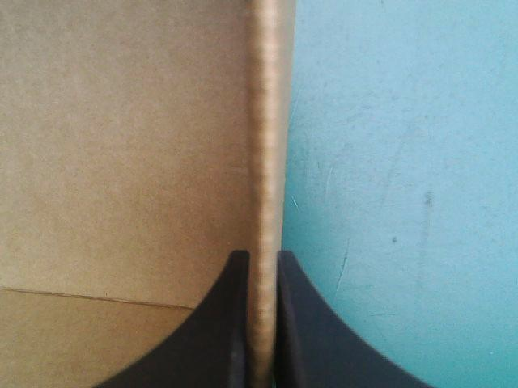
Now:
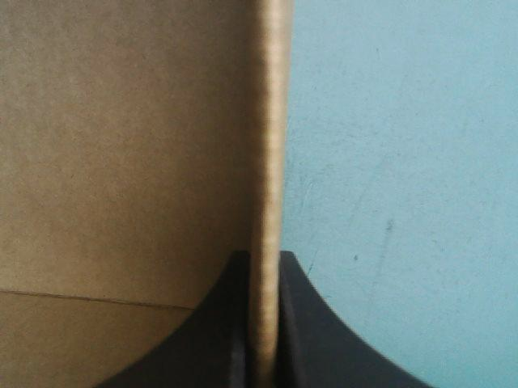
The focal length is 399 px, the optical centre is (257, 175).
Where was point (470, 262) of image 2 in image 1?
out of view
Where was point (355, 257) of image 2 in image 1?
[394, 239]
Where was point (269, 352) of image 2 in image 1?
moved
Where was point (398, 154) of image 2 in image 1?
[426, 117]
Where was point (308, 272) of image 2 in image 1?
[343, 262]
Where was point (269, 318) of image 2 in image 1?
moved
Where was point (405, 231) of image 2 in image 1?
[447, 202]
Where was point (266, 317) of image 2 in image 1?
moved
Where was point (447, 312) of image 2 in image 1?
[511, 284]
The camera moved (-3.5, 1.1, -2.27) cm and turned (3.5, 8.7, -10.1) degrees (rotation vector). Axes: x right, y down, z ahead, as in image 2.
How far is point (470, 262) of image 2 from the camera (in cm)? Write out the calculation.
Match in image 1: out of view, so can't triangulate
Depth ≈ 32.6 cm
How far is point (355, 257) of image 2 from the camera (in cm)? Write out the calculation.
Match in image 1: (394, 239)
Lens distortion: small
With the camera's turn undone = (394, 239) rotated by (-3.5, -8.7, 10.1) degrees = (316, 279)
Parallax in x = 316 - 355 = -39 px
Pixels from centre = 316 - 257 = 59 px
Depth = (focal length * move right - pixels from centre * move ahead) / parallax = (399 * (-3.5) - 59 * (-2.27)) / (-39) = (-1396.5 - (-133.93)) / (-39) = -1262.57 / (-39) = 32.4 cm
